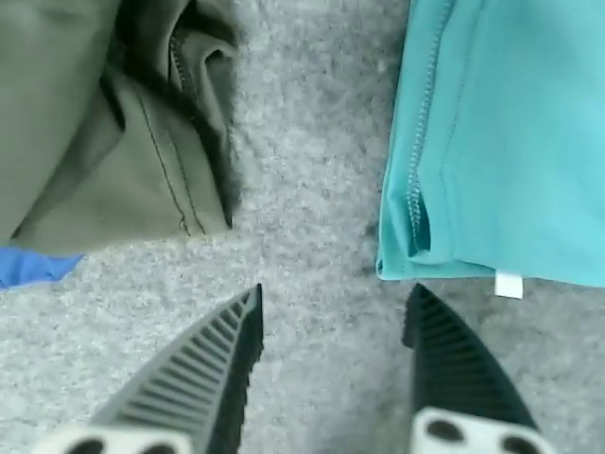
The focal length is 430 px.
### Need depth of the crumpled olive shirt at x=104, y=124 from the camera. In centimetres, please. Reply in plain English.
The z-distance from the camera to the crumpled olive shirt at x=104, y=124 is 14.2 centimetres.

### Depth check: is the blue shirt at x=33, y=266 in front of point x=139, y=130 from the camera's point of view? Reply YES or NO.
NO

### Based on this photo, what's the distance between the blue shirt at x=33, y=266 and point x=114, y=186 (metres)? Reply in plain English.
A string stretched from the blue shirt at x=33, y=266 to point x=114, y=186 would measure 0.057 metres.

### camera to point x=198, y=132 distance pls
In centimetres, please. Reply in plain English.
Measured from the camera, point x=198, y=132 is 15.8 centimetres away.

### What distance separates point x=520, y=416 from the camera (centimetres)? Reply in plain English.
The camera sees point x=520, y=416 at a depth of 7.8 centimetres.

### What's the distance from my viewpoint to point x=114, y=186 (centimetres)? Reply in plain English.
Point x=114, y=186 has a depth from the camera of 15.4 centimetres.

